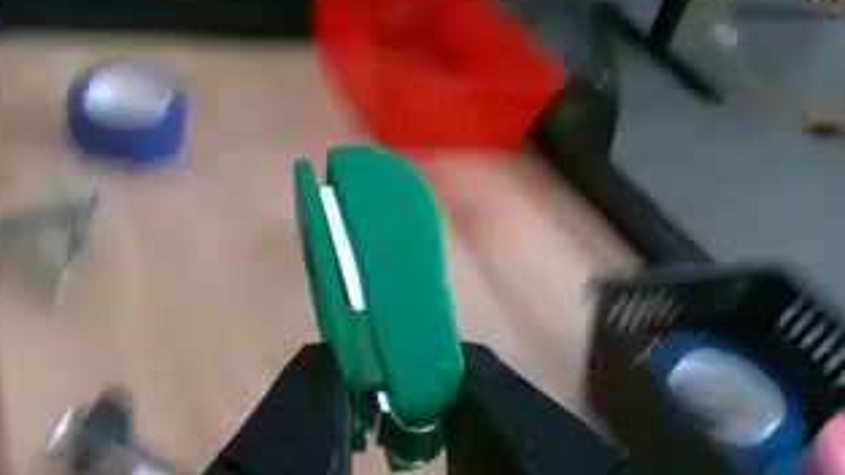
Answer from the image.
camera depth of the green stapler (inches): 4.0
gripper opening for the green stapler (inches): 0.6
